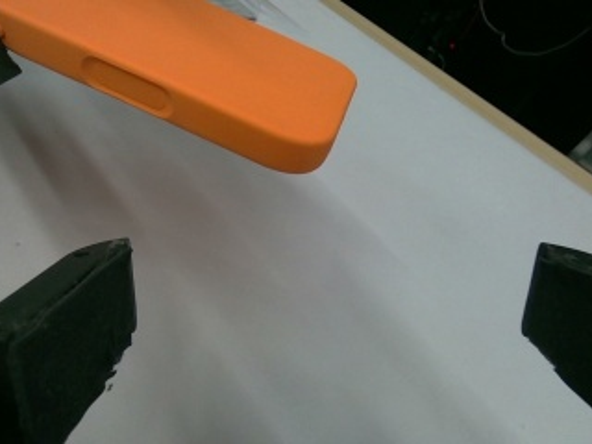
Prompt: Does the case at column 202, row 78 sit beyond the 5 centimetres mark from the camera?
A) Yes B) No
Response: A)

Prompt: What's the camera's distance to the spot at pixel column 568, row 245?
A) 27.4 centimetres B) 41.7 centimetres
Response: A)

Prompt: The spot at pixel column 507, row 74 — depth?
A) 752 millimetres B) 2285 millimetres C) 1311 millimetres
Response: C)

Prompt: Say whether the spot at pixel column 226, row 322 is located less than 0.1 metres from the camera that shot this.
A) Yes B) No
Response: B)

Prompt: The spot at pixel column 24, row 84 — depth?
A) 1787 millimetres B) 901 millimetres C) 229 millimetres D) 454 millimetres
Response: C)

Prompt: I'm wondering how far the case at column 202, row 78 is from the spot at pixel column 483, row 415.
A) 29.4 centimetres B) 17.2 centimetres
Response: B)

